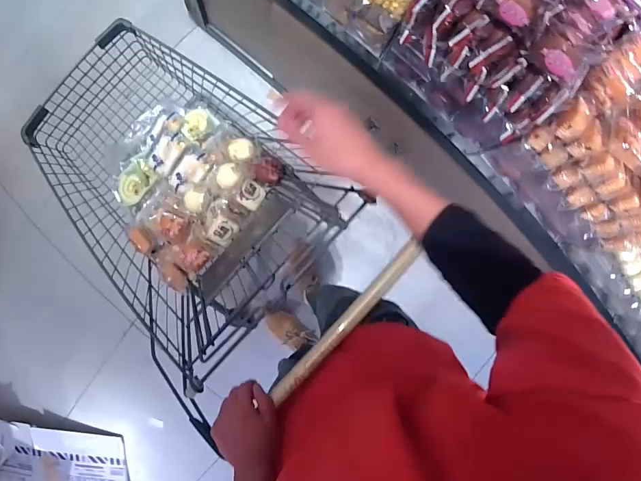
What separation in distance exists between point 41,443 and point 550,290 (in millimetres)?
1919

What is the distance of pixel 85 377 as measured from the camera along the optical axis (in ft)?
4.91

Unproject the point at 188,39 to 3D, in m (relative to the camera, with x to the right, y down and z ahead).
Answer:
(-0.535, -0.816, 1.515)

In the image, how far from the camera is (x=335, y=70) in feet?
3.42

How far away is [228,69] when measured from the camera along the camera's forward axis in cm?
152.8

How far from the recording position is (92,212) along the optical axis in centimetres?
87.5

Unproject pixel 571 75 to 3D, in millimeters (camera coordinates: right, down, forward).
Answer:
(349, -235, 483)

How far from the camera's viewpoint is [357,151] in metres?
0.48

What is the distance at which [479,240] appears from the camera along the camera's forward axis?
45.4cm

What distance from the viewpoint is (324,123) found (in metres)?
0.49

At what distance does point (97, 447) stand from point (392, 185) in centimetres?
172.1

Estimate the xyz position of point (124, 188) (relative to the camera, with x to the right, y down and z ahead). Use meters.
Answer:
(-0.511, -0.137, 1.012)

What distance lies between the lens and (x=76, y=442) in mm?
1416

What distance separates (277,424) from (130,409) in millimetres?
1257

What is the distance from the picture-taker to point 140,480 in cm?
147.9
